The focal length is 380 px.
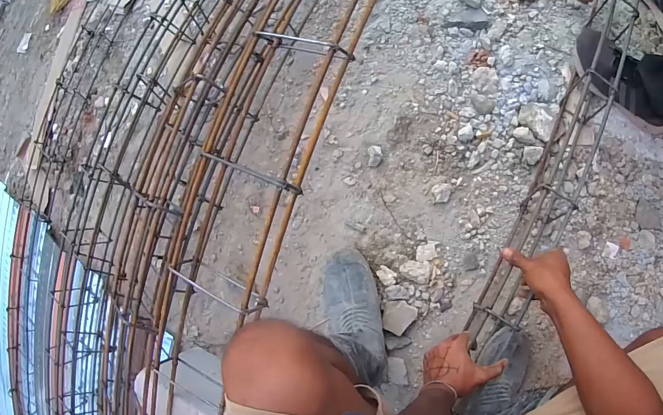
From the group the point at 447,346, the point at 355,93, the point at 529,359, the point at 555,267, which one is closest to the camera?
the point at 555,267

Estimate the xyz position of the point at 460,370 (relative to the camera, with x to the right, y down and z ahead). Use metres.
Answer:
(0.176, 0.235, 0.475)

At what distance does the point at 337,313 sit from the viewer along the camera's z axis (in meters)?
0.636

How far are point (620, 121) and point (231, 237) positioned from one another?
2.732 feet

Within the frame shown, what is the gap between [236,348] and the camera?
279 mm

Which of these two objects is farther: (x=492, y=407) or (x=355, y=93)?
(x=355, y=93)

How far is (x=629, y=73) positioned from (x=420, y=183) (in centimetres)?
45.2

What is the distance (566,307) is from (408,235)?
34.1 cm

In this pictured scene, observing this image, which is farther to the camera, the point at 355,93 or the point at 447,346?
the point at 355,93

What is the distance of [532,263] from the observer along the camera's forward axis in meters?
0.446

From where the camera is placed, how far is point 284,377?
0.814ft

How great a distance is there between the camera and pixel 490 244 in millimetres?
635

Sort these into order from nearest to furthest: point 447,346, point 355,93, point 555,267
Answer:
point 555,267 → point 447,346 → point 355,93

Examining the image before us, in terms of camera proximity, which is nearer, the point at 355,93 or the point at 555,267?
the point at 555,267

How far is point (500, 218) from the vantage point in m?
0.631

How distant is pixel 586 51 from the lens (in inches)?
19.74

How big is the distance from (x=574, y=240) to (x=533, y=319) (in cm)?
17.1

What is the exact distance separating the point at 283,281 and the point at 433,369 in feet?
1.140

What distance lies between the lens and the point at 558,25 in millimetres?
607

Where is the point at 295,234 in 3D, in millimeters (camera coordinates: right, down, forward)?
(-72, 53, 739)

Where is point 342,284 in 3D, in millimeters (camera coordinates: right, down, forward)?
(17, 132, 636)

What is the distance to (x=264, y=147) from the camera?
2.527 ft

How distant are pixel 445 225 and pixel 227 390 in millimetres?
501
